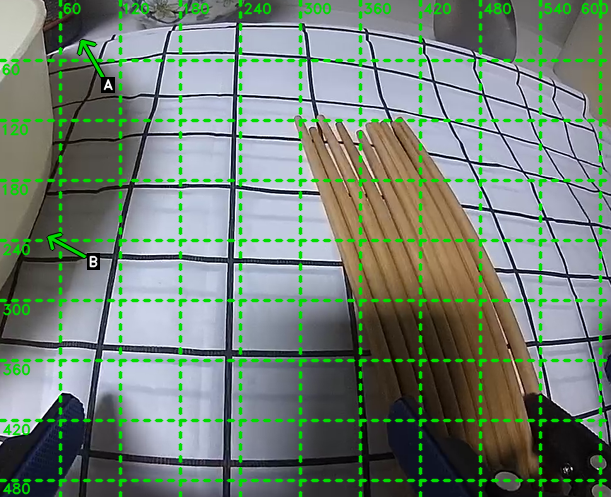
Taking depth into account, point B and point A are 0.22 m apart.
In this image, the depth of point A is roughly 0.26 m.
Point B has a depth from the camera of 0.14 m.
